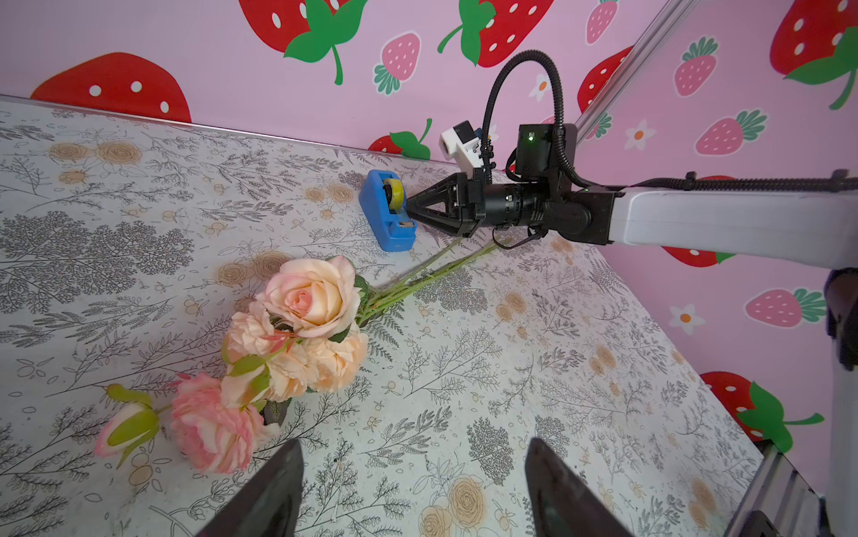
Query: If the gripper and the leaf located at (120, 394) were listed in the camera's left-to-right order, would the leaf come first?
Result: Yes
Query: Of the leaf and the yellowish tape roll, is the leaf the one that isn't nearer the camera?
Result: No
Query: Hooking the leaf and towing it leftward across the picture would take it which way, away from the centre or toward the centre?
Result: Away from the centre
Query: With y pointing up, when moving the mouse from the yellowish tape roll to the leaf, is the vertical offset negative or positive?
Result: Negative
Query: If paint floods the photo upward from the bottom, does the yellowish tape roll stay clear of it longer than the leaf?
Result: Yes
